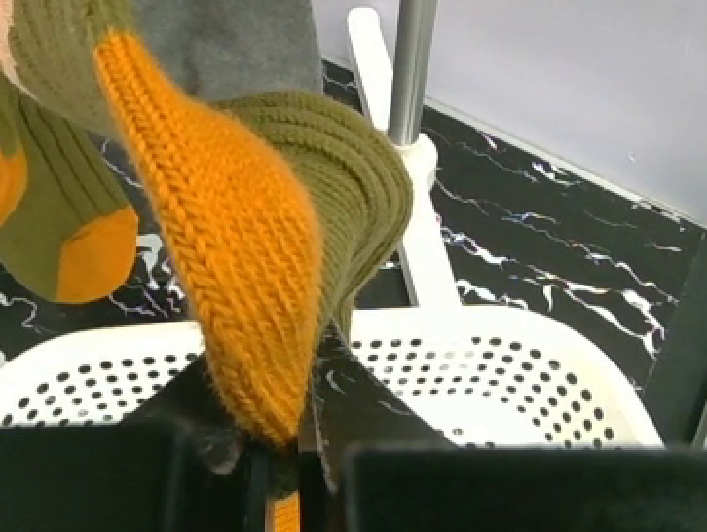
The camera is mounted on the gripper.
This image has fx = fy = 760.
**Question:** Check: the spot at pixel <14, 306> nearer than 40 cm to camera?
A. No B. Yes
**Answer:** A. No

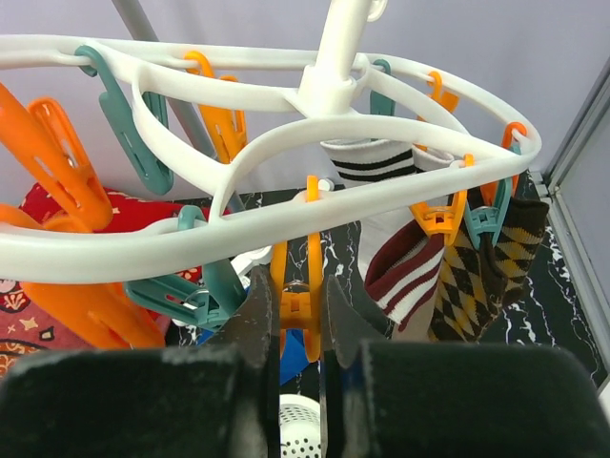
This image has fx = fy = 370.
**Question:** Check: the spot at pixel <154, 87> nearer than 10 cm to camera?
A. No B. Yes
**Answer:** A. No

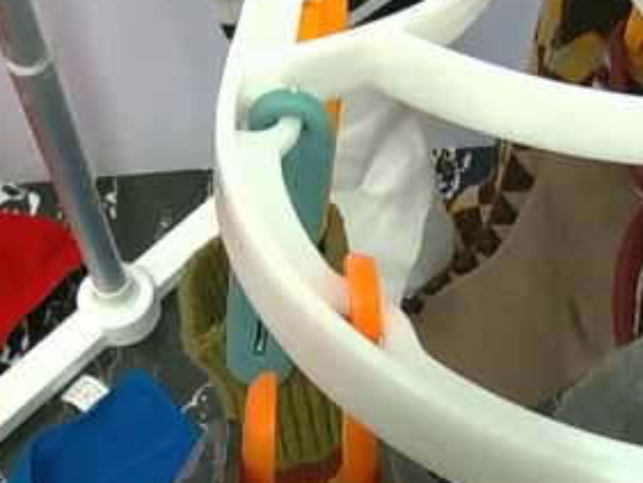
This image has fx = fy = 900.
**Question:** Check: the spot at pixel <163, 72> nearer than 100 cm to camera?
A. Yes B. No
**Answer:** A. Yes

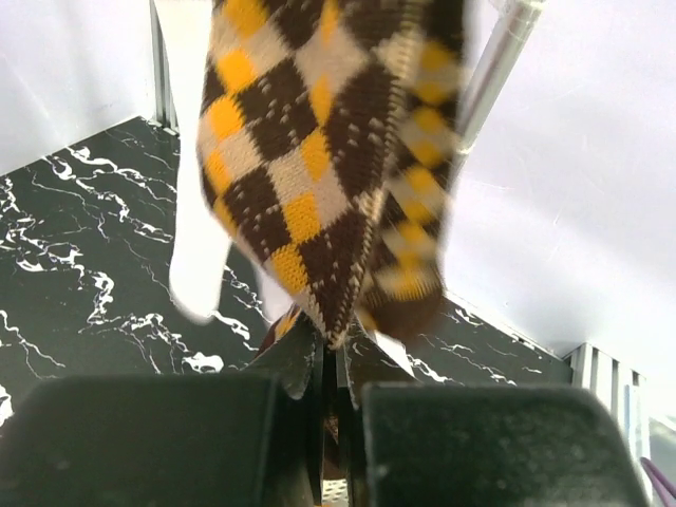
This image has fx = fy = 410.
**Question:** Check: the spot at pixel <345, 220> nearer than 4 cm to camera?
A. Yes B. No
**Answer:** B. No

